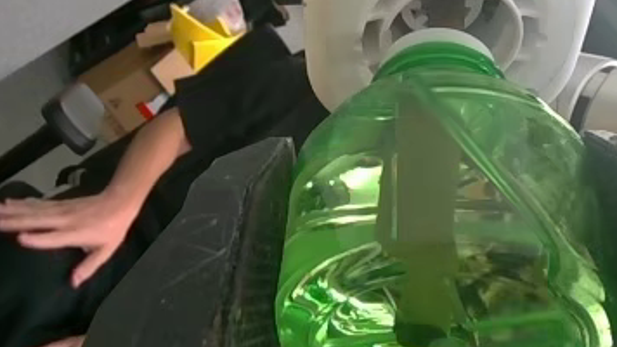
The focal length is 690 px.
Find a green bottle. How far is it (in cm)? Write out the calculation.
Position in the image: (441, 288)
Endpoints: (286, 247), (594, 210)
Size in pixels = sqrt((594 - 286)^2 + (247 - 210)^2) = 310 px
Actual size ≈ 4.1 cm
Depth = focal length * actual size / size in pixels = 690 * 4.1 / 310 = 9.1 cm
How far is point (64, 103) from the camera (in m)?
0.800
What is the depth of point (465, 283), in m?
0.089
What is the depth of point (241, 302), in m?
0.066
